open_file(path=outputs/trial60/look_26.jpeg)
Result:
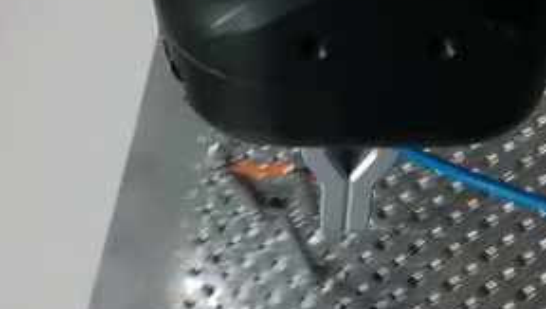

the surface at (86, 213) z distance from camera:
38.1 centimeters.
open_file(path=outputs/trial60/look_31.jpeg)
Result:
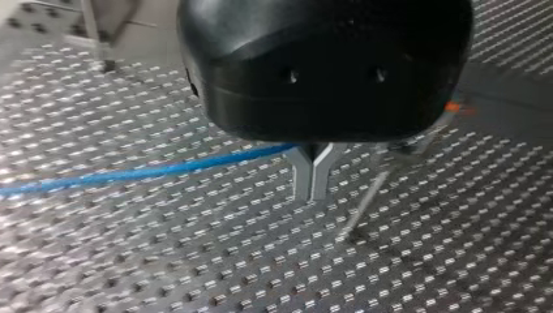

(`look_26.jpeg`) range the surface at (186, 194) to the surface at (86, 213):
6.8 centimeters.
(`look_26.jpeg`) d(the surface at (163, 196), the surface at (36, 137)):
10.9 centimeters.
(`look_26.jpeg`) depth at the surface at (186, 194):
37.2 centimeters.
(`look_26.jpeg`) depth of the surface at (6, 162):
40.6 centimeters.
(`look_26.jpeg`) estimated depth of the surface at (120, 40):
44.1 centimeters.
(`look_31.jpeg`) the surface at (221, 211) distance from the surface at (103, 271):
10.1 centimeters.
